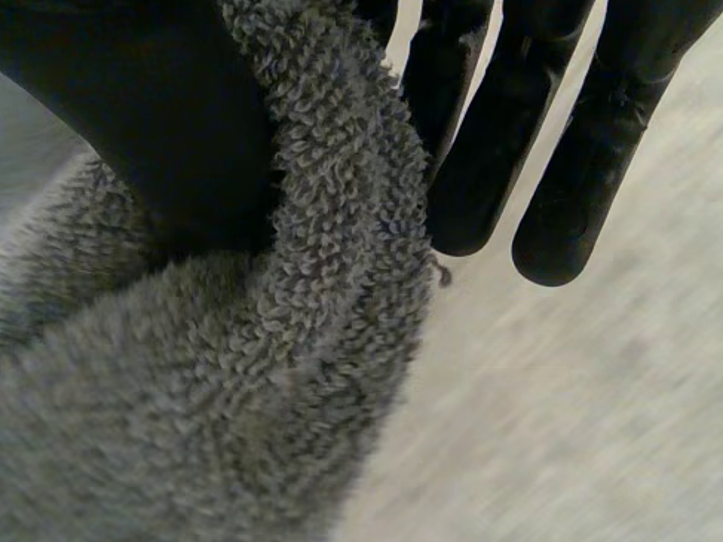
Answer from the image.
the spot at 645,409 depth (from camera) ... 0.512 m
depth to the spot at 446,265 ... 0.598 m
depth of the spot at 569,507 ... 0.515 m
